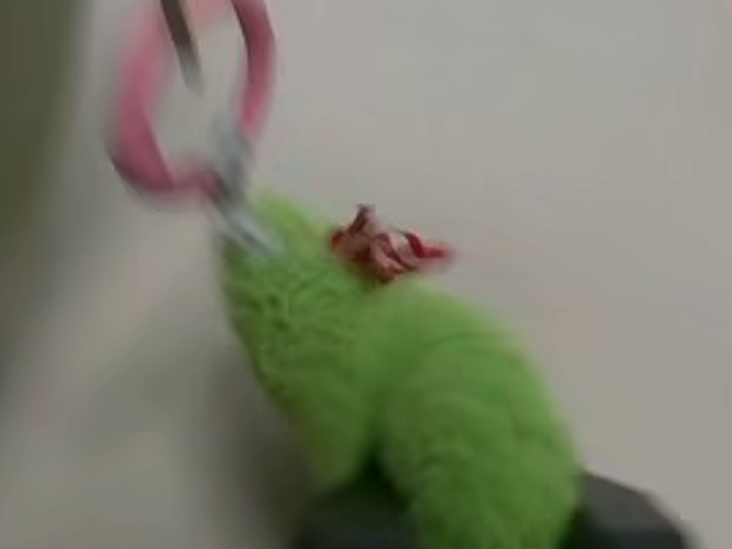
From where the picture was taken, the green plush keychain near (417, 417) is about 3.5 inches away.
From where the picture was taken, the surface at (385, 289) is about 4.3 inches away.
Measured from the camera, the surface at (88, 360) is 5.8 inches away.
The distance of the surface at (88, 360) from the surface at (14, 536) is about 1.3 inches.
The photo places the surface at (96, 517) at a depth of 4.9 inches.
The distance from the camera to the surface at (336, 409) is 3.9 inches.
